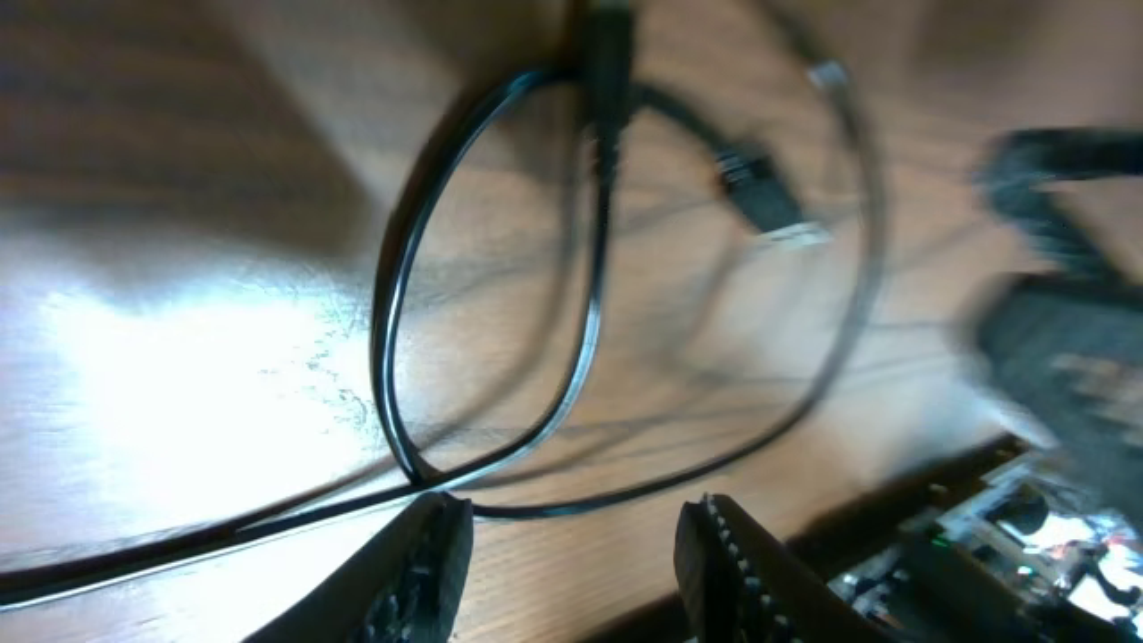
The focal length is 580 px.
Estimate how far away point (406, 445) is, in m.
0.136
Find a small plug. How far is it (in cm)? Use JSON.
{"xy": [756, 186], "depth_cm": 14.3}
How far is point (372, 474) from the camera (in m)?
0.137
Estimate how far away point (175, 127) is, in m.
0.083
